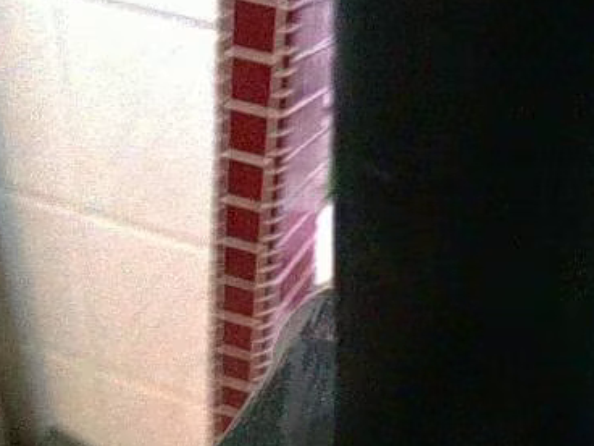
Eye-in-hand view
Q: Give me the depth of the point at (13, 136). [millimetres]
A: About 798 millimetres
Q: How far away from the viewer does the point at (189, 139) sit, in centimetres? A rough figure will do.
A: About 69 centimetres
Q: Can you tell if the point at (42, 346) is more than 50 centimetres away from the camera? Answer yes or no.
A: Yes
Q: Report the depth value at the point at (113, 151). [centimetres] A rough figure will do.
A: About 74 centimetres
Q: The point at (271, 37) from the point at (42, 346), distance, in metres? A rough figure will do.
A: About 0.58 metres
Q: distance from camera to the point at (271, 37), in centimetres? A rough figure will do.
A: About 58 centimetres
